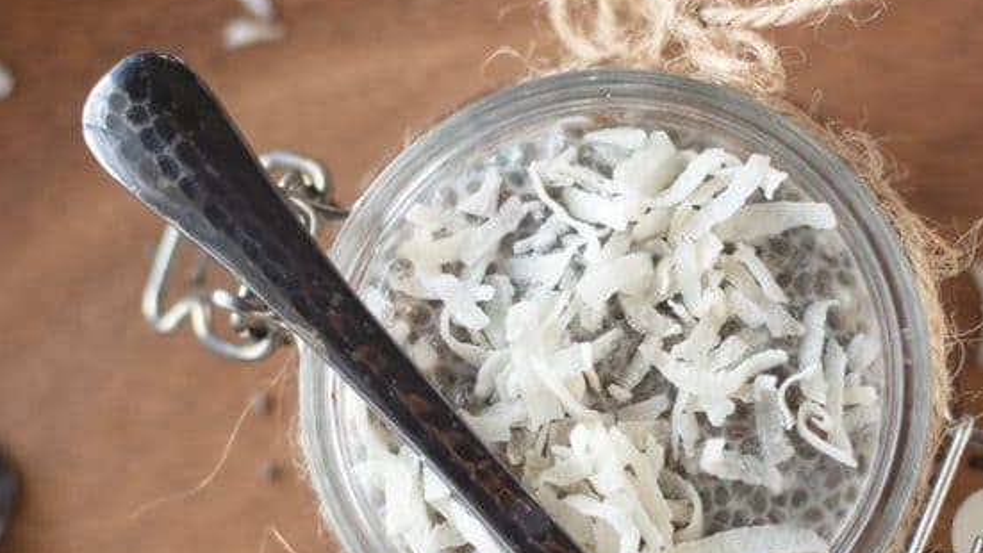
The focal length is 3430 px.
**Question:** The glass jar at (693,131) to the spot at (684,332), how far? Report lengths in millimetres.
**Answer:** 27 mm

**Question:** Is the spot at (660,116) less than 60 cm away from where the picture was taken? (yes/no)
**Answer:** Yes

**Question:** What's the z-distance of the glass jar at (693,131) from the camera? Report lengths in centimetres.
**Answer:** 38.8 cm

